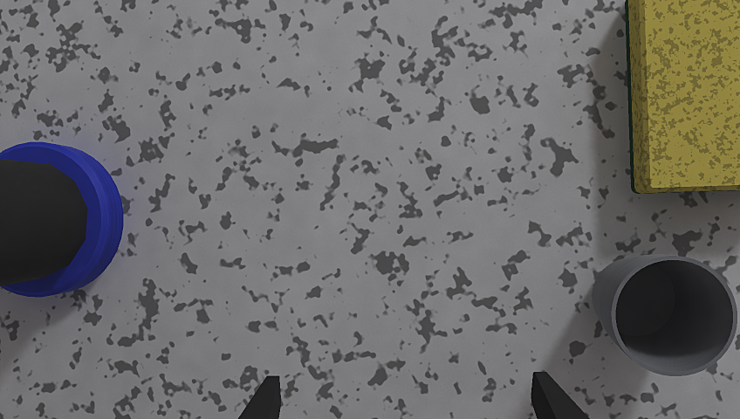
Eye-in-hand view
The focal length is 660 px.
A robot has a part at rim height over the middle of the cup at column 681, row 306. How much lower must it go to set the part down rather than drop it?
0.06 m

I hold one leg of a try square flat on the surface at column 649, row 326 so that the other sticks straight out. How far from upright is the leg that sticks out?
0 deg

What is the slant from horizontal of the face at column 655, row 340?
84 deg

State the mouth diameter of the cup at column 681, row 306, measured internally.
0.05 m

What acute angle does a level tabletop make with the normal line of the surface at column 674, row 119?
90 deg

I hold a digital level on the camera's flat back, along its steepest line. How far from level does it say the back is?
7 deg

